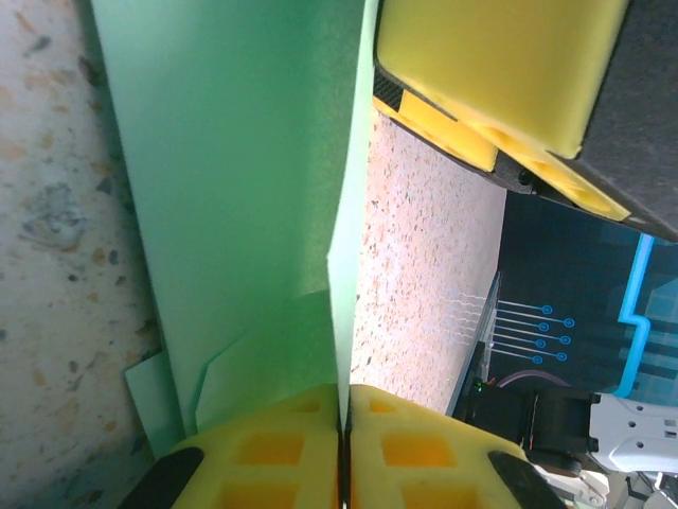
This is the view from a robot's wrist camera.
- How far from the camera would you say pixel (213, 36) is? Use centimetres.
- Around 6.8cm
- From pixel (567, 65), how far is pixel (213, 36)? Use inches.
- Around 2.2in
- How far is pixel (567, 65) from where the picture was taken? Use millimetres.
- Around 61mm
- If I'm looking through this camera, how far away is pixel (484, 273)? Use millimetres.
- Around 526mm
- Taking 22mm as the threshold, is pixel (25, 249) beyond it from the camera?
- Yep
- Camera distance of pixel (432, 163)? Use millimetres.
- Around 216mm
